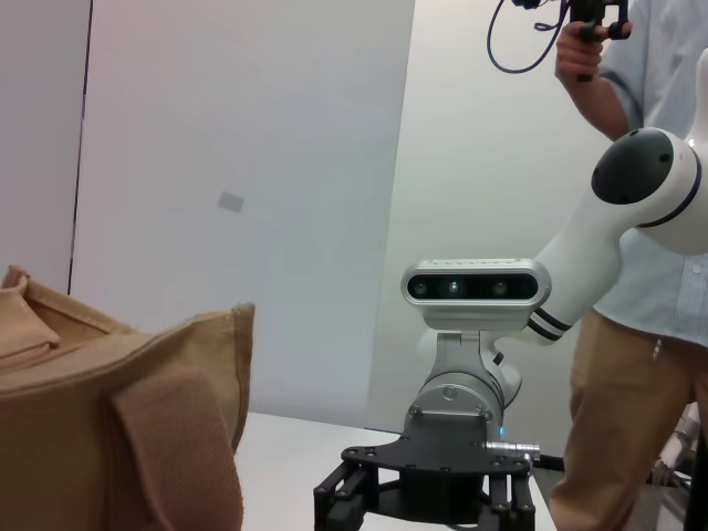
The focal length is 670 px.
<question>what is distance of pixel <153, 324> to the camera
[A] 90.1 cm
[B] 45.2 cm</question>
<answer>A</answer>
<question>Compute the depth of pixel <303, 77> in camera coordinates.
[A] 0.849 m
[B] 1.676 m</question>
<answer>A</answer>
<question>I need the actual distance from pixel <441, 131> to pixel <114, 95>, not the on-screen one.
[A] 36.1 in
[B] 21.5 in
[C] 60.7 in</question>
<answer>C</answer>
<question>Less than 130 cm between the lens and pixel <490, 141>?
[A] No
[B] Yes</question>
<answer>A</answer>
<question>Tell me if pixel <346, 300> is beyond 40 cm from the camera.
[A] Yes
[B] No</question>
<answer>A</answer>
